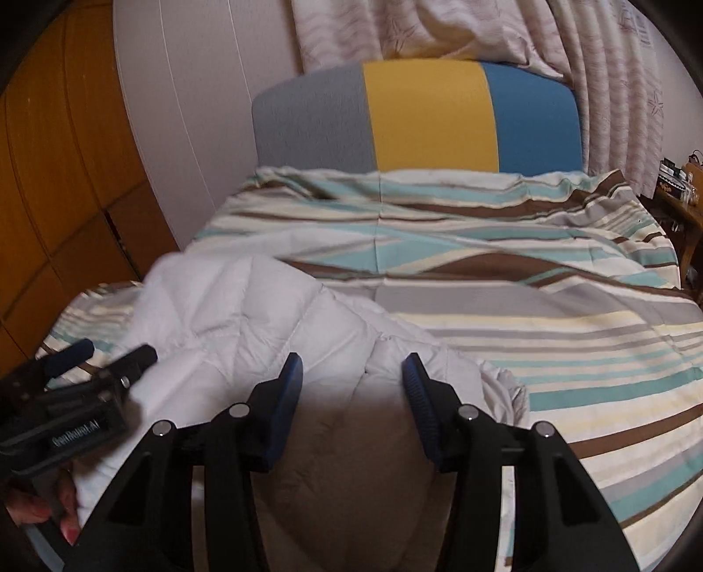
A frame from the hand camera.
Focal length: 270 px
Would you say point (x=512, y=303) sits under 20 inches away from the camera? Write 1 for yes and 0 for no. 1
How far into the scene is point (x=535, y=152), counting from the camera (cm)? 61.6 centimeters
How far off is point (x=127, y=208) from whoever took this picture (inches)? 40.7 inches
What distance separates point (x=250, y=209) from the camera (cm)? 61.8 centimeters
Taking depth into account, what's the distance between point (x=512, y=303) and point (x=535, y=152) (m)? 0.712 meters
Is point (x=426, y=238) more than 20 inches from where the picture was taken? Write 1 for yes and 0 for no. 0
